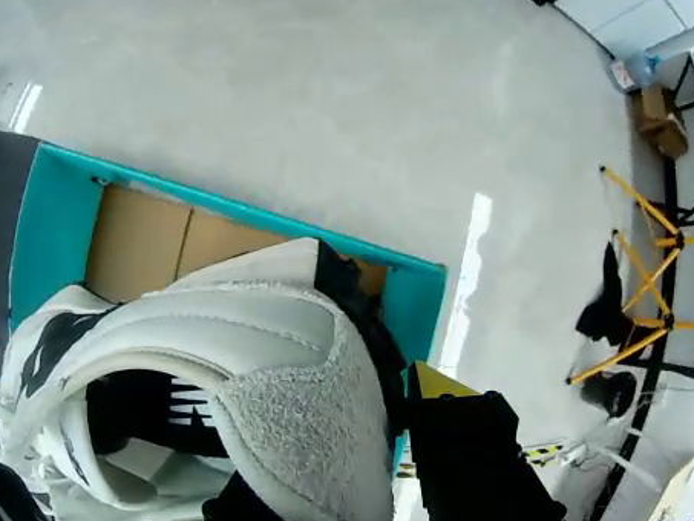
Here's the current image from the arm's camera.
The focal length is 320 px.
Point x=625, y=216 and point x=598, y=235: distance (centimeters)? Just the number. 38.6
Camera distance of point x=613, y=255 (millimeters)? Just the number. 1436
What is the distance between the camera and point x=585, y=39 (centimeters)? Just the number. 148.4
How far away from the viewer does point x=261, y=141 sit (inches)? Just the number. 44.2
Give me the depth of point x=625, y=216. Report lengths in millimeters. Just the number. 1493
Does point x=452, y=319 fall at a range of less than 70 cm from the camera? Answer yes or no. no
